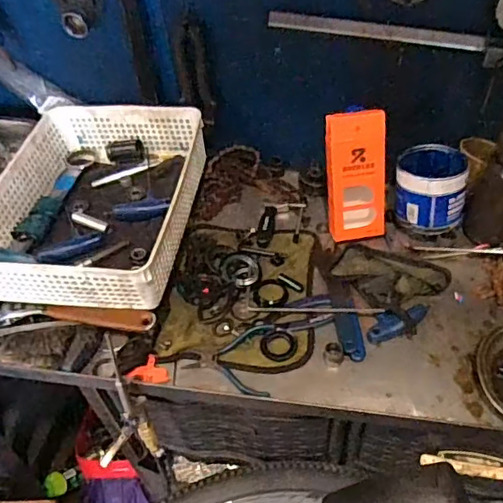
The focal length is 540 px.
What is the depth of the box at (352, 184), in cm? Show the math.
Endpoints: (355, 111), (355, 241)
Real size ≈ 18.3 cm
Size in pixels = 241 - 111 = 130 px
Distance from the camera = focal length × real size / size in pixels = 540 × 18.3 / 130 = 76.0 cm
